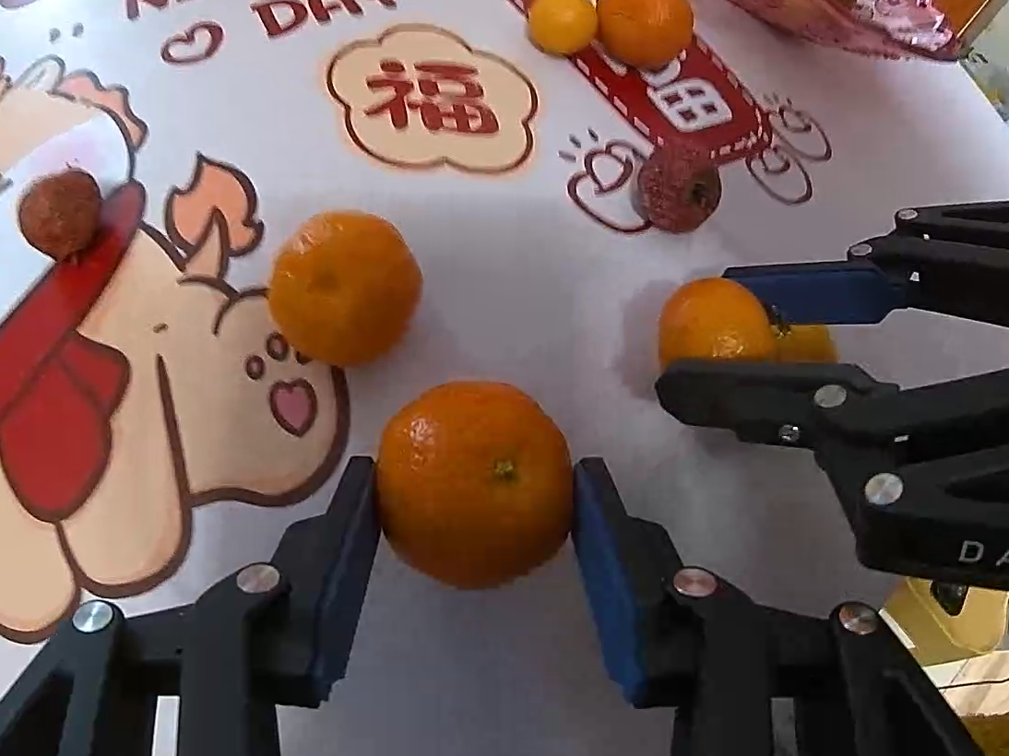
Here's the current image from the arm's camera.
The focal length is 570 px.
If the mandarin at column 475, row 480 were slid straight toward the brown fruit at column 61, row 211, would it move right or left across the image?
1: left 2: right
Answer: 1
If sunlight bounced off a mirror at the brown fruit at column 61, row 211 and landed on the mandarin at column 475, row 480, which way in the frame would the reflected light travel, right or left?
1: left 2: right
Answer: 2
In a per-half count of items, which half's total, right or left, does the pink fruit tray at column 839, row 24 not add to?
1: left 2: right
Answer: 1
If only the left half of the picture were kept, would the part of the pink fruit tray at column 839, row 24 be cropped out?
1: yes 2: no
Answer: 1
